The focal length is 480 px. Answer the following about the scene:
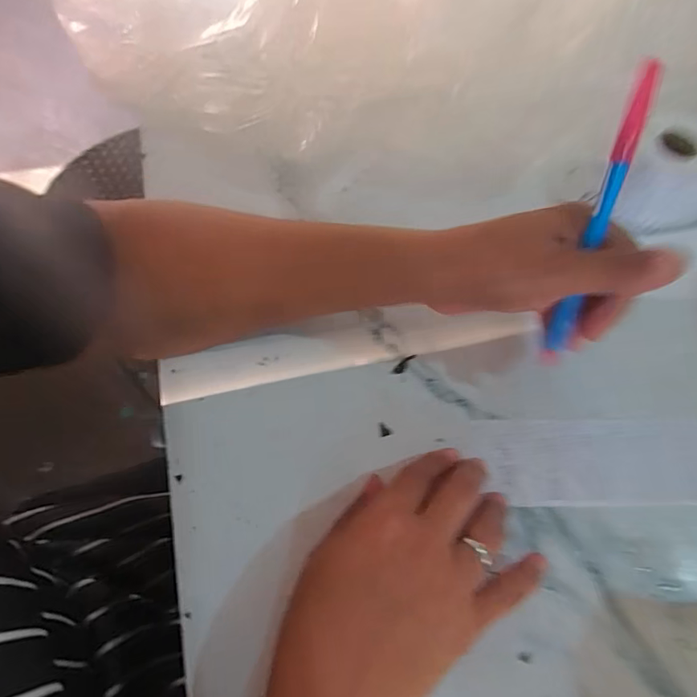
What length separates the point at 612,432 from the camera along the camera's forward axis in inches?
11.71

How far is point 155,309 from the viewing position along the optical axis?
27.5cm

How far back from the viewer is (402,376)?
1.023 feet

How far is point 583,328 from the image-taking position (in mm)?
253

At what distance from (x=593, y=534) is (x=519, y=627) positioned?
66 mm

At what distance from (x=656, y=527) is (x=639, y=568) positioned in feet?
0.087

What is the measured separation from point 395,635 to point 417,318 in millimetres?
187

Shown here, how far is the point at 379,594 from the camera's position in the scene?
0.683ft

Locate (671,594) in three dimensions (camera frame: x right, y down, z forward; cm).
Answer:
(17.2, 13.1, 25.5)

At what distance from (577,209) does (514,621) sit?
21.6 cm

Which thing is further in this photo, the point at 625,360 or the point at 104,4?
the point at 104,4

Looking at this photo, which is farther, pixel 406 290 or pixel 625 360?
pixel 625 360

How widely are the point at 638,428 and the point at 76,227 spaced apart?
348 millimetres

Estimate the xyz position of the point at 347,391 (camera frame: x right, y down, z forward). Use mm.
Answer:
(-1, 28, 309)

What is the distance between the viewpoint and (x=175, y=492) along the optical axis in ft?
0.928

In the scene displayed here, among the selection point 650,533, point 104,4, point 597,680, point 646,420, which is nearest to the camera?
point 597,680

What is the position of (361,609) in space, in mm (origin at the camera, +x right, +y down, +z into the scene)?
(6, 112, 206)

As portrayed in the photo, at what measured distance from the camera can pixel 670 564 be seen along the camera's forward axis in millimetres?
262

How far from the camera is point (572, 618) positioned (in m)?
0.251

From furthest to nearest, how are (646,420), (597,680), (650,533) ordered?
(646,420) > (650,533) > (597,680)

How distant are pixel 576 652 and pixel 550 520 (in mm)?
64

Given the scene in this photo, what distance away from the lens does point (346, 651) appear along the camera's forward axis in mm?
200

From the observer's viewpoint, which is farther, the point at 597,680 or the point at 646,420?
the point at 646,420
